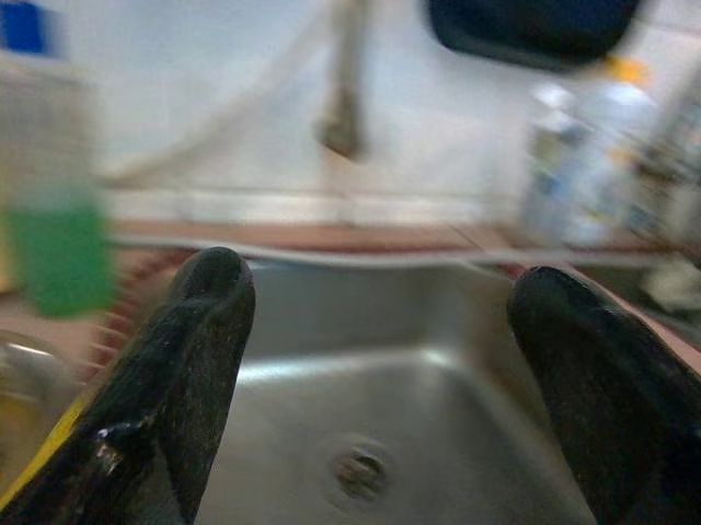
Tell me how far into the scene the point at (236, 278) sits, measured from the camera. About 9 cm.
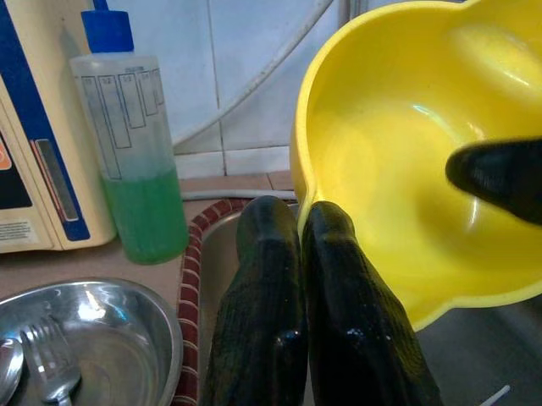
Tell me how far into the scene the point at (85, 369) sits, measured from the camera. About 21 cm.
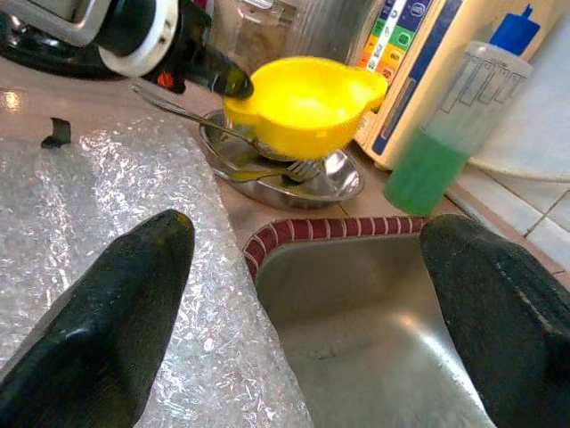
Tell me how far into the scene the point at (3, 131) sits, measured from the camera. About 26 cm.
